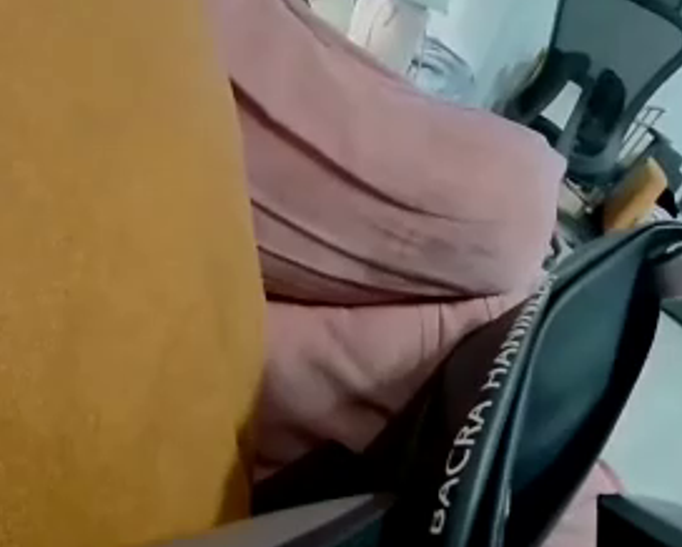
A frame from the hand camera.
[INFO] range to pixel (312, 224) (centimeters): 27
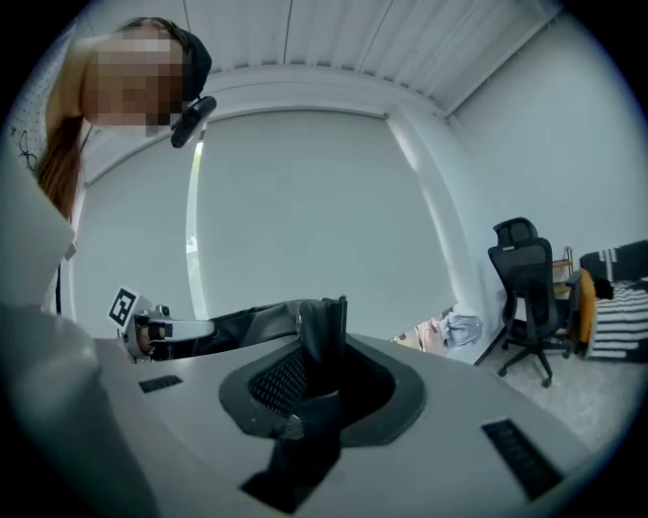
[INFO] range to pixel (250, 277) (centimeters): 74
